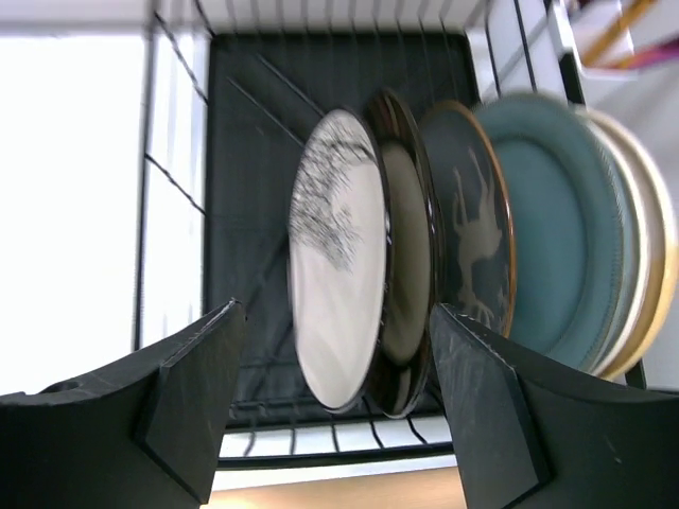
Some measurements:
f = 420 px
Quick one: is the teal plate at (559, 175) leftward of the tool tip?

No

Along the approach direction, how far must the gripper still advance to reach the dark branch motif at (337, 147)? (Unit: inches) Digits only.

7.1

Is the gripper going to be short of the teal plate at (559, 175) even after moving 10 in in the direction it points?

No

The dish rack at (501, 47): nearer than 20 in to the end effector's fingertips?

Yes

